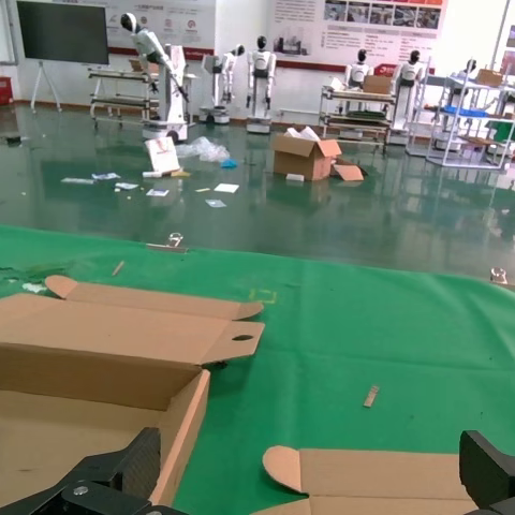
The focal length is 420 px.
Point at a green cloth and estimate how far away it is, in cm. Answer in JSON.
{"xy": [460, 353], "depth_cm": 52.6}
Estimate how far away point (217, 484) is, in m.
0.334
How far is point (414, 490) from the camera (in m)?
0.339
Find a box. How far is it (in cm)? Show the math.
Position in the image: (300, 156)
Opposite edges: (275, 155), (330, 160)
Span in pixels = √((330 - 275)² + (160 - 155)²) = 55 px
Real span ≈ 55.5 cm
Distance from the camera = focal length · real span / span in pixels = 420 · 55.5 / 55 = 423.8 cm
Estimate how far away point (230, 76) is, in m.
6.173
